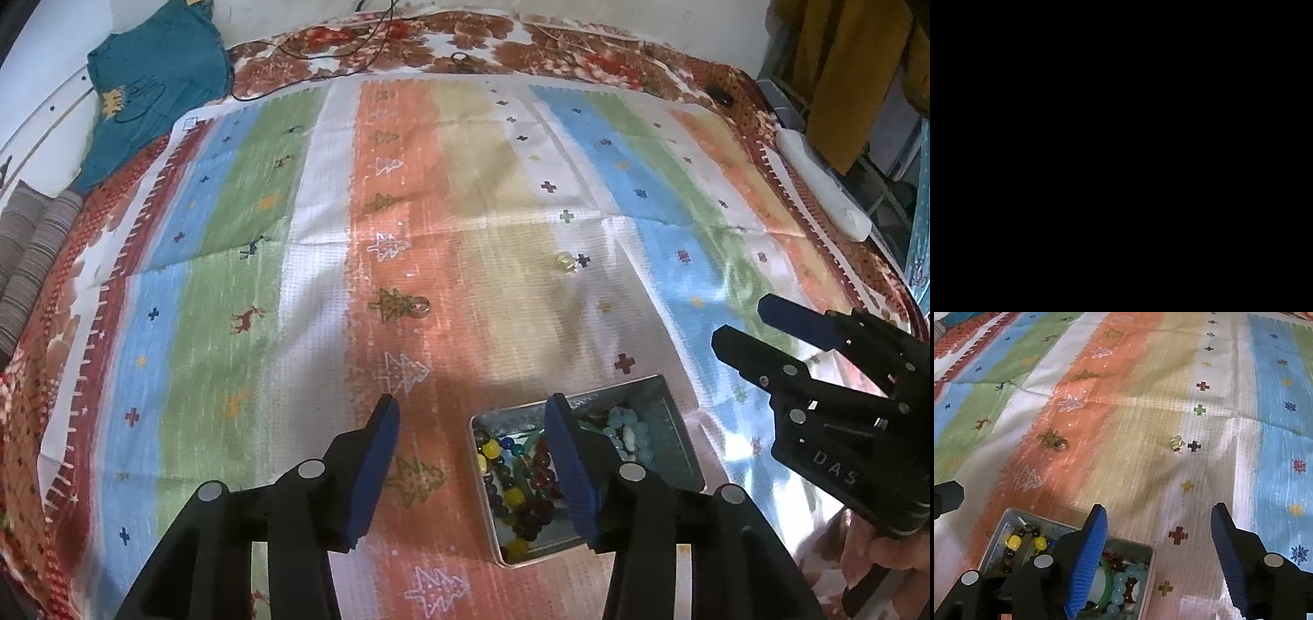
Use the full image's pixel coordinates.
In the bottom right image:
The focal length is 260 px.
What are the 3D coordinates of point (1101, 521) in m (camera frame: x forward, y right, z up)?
(0.113, -0.010, -0.024)

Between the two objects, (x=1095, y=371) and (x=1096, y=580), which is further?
(x=1095, y=371)

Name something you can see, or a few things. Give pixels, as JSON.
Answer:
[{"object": "small ring", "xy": [1061, 444]}, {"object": "small metal tin", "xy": [1140, 617]}]

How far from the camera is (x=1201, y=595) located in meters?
0.207

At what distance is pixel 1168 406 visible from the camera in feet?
1.150

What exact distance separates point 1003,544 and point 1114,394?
0.259 meters

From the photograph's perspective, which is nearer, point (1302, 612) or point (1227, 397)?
point (1302, 612)

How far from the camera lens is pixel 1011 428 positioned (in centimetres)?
36.4

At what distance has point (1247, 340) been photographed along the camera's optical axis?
0.434 m

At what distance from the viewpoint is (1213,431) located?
31.8cm

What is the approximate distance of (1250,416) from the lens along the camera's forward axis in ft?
1.072

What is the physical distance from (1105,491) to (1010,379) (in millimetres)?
292

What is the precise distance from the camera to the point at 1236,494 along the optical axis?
0.269 m

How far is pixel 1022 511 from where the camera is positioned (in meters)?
0.221

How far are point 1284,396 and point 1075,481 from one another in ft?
1.099

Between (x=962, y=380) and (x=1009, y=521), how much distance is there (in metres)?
0.410

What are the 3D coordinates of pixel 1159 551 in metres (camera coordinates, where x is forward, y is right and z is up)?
(0.253, 0.035, -0.086)
